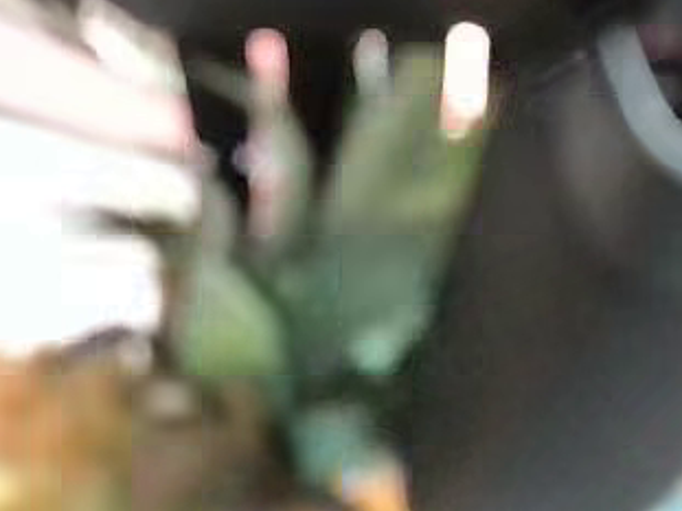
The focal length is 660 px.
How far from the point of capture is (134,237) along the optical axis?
96 millimetres

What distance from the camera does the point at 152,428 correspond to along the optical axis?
3.45 inches

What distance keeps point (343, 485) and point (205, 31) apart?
6.4 centimetres

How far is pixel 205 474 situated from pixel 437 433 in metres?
0.033

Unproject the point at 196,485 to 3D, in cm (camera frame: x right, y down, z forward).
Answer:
(-1.8, 2.9, 8.7)

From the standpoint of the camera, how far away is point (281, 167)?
8.5cm

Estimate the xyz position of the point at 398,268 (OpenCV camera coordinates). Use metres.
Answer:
(0.008, 0.002, 0.087)

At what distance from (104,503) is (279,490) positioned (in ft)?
0.078

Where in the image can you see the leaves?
(323,244)

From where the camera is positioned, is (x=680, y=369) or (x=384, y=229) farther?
(x=384, y=229)

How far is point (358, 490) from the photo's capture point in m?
0.096

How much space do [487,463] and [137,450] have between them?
0.044 meters

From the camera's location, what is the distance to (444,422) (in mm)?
72

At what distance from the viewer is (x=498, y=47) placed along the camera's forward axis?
6.3 cm

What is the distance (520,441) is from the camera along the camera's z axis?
64 mm

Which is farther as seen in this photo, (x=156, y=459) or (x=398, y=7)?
(x=156, y=459)

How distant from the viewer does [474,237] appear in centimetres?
6.0
